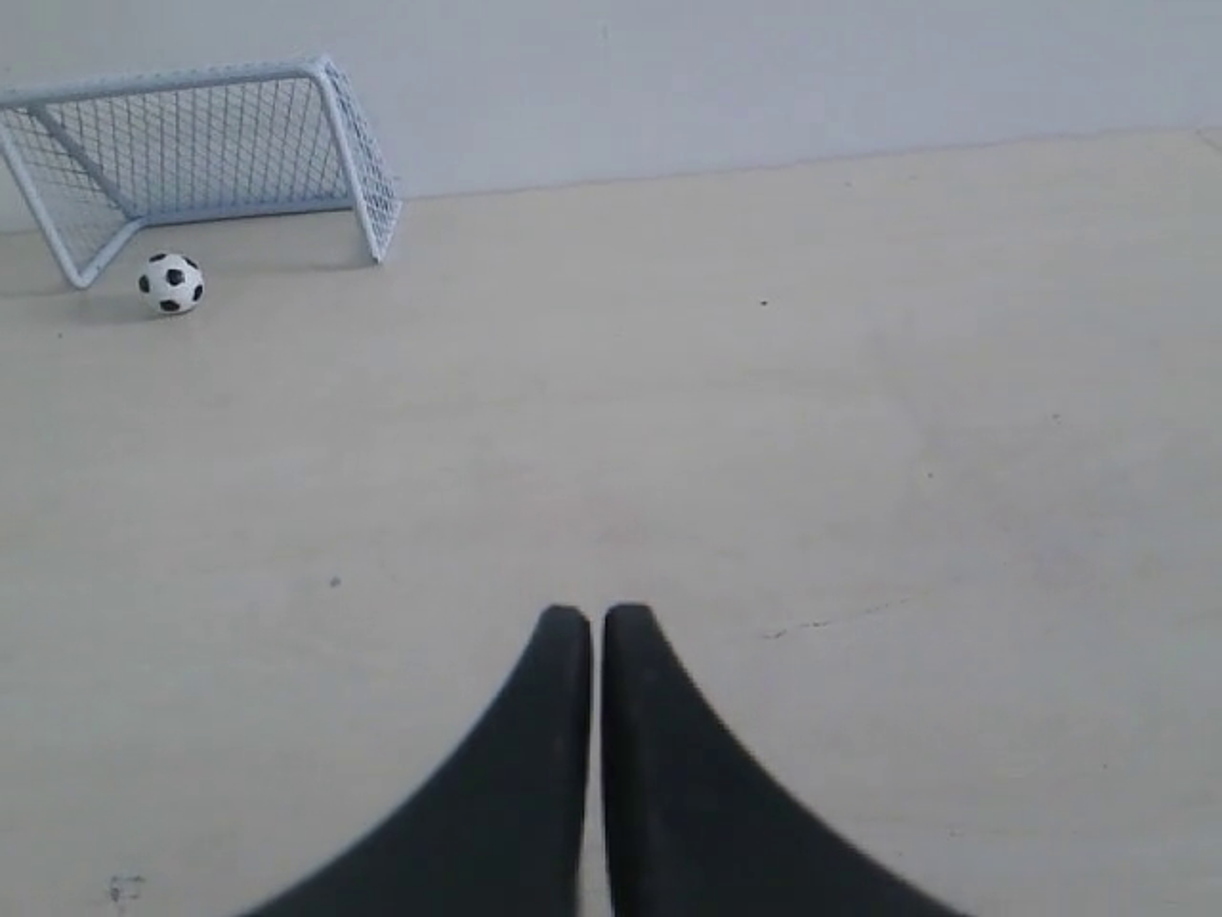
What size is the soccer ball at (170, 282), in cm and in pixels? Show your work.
True size ≈ 3.5 cm
Endpoints: (170, 255), (170, 314)
Size in the image = 314 - 255 = 59 px
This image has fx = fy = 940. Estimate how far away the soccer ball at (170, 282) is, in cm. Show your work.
Depth = focal length · true size / size in the image = 940 · 3.5 / 59 = 55.8 cm
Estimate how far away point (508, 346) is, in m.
0.507
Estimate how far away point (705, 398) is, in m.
0.456
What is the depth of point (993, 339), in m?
0.469
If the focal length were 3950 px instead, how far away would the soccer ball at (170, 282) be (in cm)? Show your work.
Depth = focal length · true size / size in the image = 3950 · 3.5 / 59 = 234.3 cm
